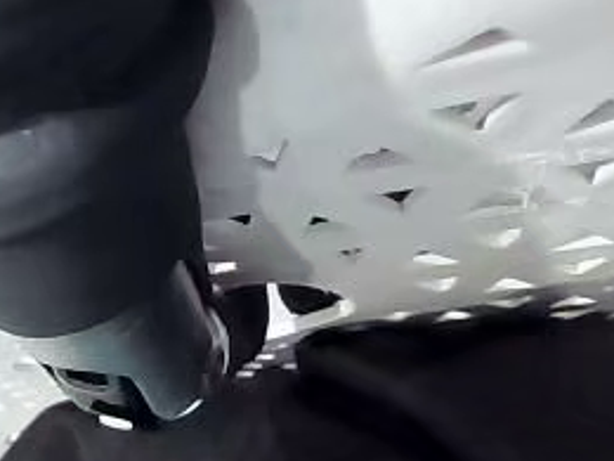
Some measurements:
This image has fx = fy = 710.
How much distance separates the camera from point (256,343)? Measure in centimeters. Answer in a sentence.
Relative to the camera, point (256,343) sits at a depth of 12.6 cm.
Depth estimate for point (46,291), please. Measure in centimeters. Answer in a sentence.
Looking through the camera, point (46,291) is about 6.8 cm away.
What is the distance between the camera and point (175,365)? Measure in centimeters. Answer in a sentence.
The distance between the lens and point (175,365) is 9.3 cm.
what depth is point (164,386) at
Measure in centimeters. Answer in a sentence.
The depth of point (164,386) is 9.6 cm.
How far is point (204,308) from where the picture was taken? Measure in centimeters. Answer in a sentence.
Point (204,308) sits 9.3 cm from the camera.
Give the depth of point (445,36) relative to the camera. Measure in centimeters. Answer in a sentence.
Point (445,36) is at a depth of 6.9 cm.
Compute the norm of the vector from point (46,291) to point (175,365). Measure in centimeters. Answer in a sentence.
The distance from point (46,291) to point (175,365) is 2.9 cm.
